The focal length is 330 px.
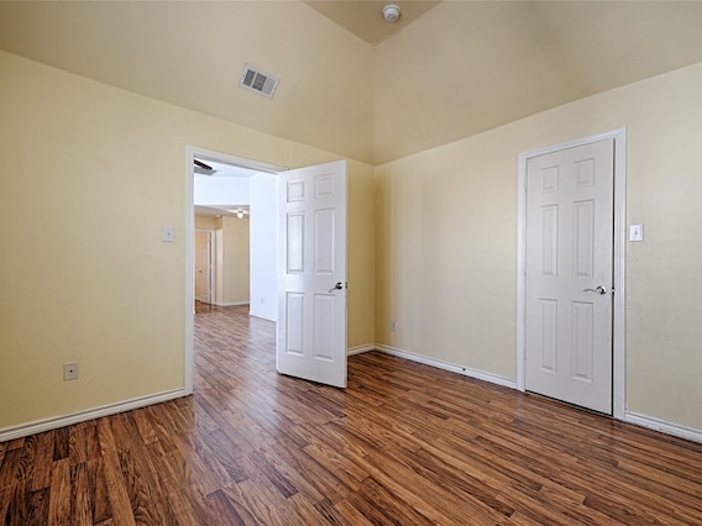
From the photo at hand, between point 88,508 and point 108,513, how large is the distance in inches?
4.9

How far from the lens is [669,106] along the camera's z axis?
222 cm

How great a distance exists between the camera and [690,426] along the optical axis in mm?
2121

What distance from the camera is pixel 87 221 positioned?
2525 mm

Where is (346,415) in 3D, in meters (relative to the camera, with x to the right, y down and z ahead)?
(-0.03, 1.19, 2.55)

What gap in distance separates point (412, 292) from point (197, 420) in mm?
2564

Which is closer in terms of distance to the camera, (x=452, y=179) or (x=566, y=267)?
(x=566, y=267)

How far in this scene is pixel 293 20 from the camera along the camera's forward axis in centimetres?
267

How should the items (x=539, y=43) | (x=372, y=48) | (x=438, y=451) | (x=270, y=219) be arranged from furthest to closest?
(x=270, y=219) → (x=372, y=48) → (x=539, y=43) → (x=438, y=451)

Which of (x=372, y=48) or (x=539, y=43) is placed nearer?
(x=539, y=43)

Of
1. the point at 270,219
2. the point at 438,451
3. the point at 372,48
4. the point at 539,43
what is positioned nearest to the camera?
the point at 438,451

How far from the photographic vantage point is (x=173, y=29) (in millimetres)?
2429

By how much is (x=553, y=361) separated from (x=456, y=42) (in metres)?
2.85

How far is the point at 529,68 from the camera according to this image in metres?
2.59

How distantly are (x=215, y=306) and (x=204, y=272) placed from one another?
144cm

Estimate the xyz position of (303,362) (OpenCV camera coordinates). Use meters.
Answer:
(-0.48, 1.02, 3.35)

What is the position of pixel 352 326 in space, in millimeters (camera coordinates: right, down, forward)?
(31, 819, 4185)

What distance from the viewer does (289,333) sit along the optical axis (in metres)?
3.47

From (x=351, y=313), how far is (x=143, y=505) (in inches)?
110

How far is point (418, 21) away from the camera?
108 inches

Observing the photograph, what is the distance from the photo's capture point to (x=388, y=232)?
4.26 m

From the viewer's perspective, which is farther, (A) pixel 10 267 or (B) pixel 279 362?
(B) pixel 279 362

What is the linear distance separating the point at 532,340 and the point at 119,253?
11.8 ft
